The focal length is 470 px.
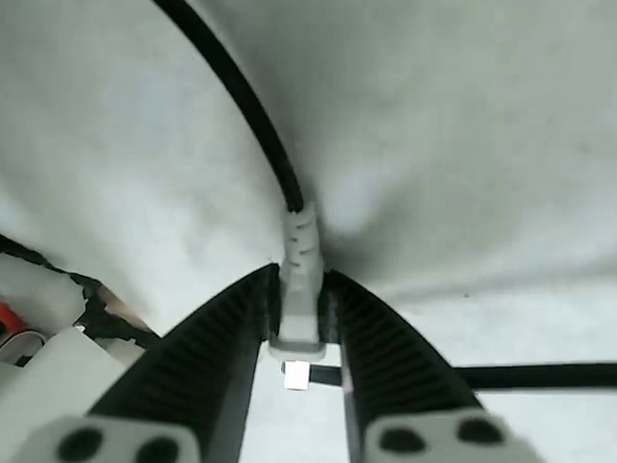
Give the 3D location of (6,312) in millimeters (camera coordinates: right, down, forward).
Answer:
(-144, 39, 231)

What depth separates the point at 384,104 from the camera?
0.081m

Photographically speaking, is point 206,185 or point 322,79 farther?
point 206,185

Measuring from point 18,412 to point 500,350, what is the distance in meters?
0.182

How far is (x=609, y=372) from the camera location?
0.091 metres

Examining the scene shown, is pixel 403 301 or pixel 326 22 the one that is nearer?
pixel 326 22

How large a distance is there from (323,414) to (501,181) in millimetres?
132

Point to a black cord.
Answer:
(222,72)

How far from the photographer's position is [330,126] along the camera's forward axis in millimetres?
90

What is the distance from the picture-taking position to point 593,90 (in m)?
0.065

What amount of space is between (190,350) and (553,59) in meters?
0.083

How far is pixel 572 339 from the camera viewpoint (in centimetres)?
9.7

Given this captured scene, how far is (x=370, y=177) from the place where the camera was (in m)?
0.093

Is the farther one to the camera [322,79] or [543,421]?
[543,421]

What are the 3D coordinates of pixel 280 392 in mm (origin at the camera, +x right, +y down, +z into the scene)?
(-11, 64, 189)

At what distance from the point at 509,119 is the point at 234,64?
1.90 inches

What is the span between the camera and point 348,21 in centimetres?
7.4

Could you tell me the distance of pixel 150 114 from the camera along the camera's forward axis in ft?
0.368
